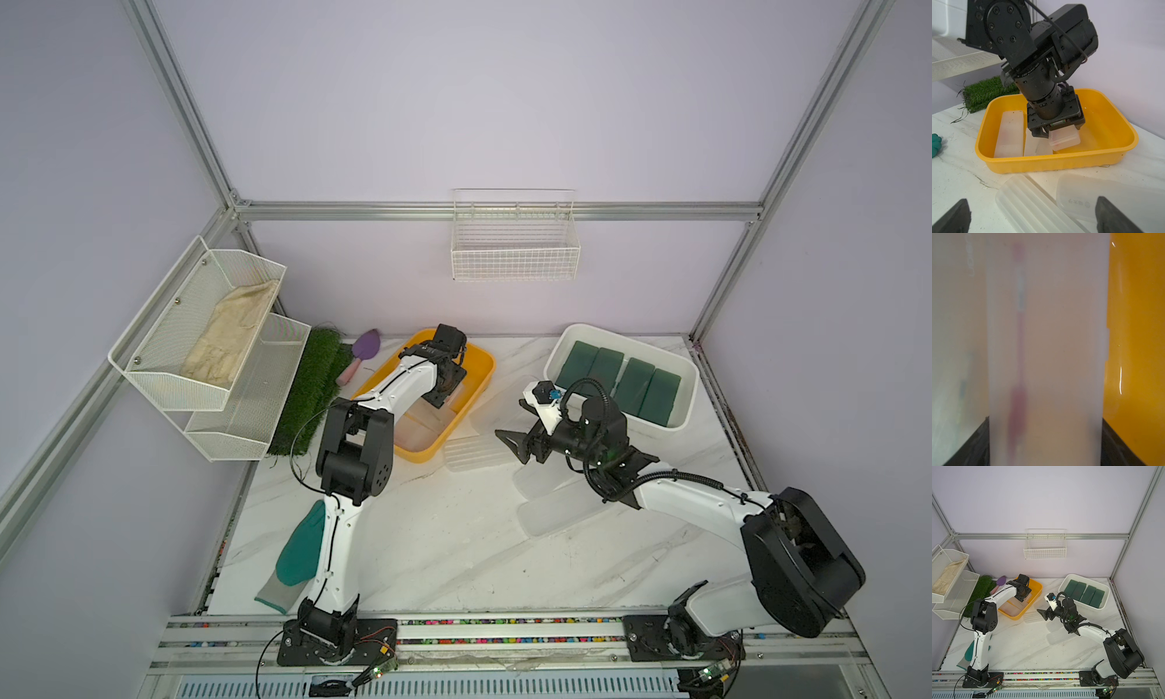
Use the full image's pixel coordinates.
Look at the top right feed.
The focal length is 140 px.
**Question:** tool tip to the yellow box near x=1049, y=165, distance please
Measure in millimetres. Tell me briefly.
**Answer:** approx 226 millimetres

